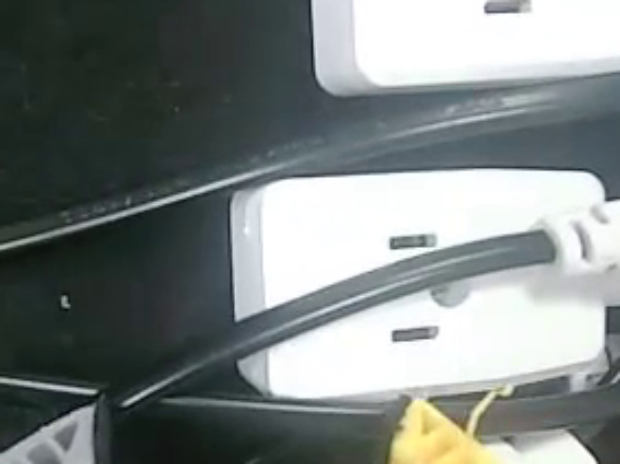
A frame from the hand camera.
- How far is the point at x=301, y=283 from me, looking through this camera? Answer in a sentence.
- The point at x=301, y=283 sits about 0.125 meters away.
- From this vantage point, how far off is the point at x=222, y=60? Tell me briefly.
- 0.142 meters or so.
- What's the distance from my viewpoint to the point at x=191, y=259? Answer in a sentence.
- Its depth is about 0.143 meters.
